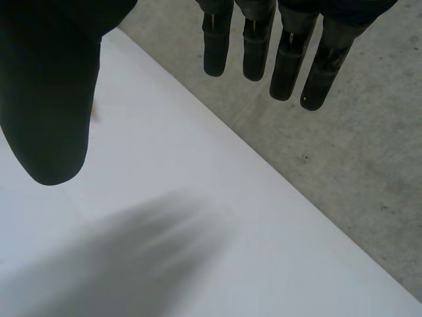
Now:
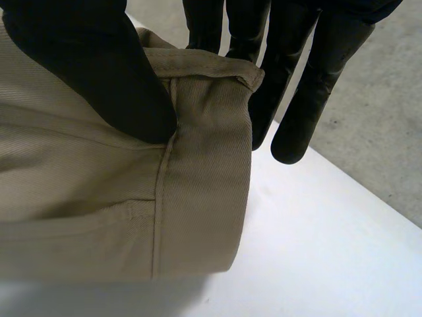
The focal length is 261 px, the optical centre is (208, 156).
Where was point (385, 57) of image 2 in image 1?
[349, 106]
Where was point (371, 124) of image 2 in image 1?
[336, 162]
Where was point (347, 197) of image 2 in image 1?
[308, 225]
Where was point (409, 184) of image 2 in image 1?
[365, 219]
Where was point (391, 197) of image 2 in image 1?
[350, 229]
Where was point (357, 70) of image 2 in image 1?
[326, 115]
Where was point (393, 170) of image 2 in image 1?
[352, 205]
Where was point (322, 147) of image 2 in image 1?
[293, 179]
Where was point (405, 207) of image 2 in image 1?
[362, 239]
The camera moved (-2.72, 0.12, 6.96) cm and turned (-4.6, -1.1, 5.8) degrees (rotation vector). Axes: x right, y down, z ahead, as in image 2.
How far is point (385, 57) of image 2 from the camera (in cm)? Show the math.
Match in image 1: (349, 106)
Lens distortion: small
Without the rotation = (349, 106) rotated by (4.6, 1.1, -5.8) degrees = (352, 68)
Shift in x = 352 - 385 = -33 px
Pixels from centre = 352 - 208 = 144 px
Depth = (focal length * move right - pixels from centre * move ahead) / shift = (261 * (-2.72) - 144 * 6.96) / (-33) = (-709.92 - 1002.24) / (-33) = -1712.16 / (-33) = 51.9 cm
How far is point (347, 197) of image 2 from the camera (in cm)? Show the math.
Match in image 1: (308, 225)
Lens distortion: small
Without the rotation = (308, 225) rotated by (4.6, 1.1, -5.8) degrees = (317, 193)
Shift in x = 317 - 347 = -30 px
Pixels from centre = 317 - 208 = 109 px
Depth = (focal length * move right - pixels from centre * move ahead) / shift = (261 * (-2.72) - 109 * 6.96) / (-30) = (-709.92 - 758.64) / (-30) = -1468.56 / (-30) = 49.0 cm
